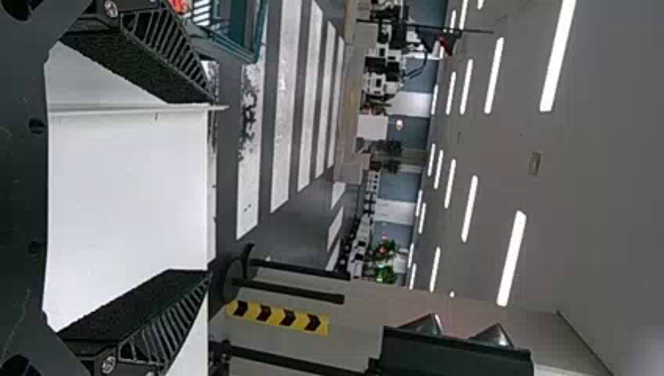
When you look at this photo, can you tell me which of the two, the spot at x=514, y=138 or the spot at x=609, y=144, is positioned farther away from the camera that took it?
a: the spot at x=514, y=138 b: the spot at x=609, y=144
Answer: a
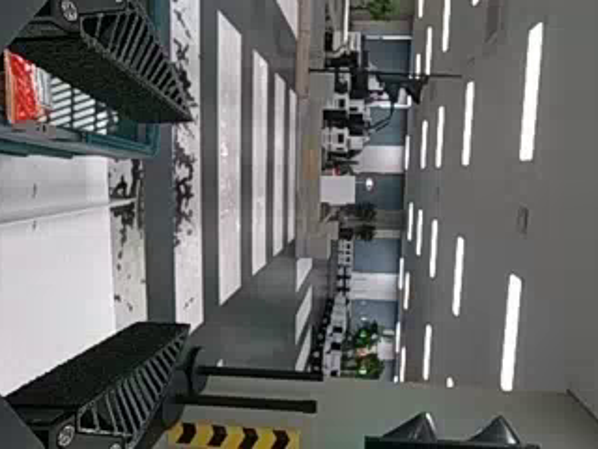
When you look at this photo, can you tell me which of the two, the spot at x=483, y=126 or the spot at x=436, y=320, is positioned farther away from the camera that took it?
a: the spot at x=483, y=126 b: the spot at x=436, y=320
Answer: b
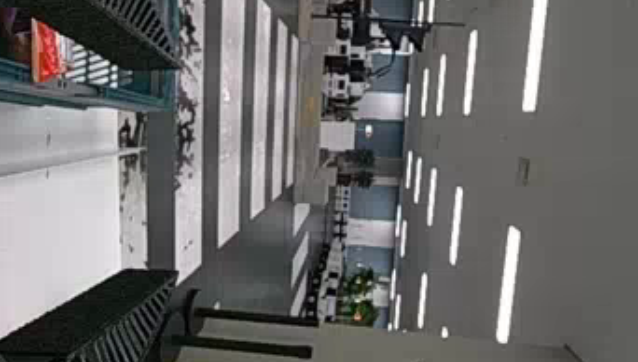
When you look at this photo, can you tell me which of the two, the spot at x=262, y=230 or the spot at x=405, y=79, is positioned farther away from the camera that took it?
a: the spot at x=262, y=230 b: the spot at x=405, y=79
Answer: b
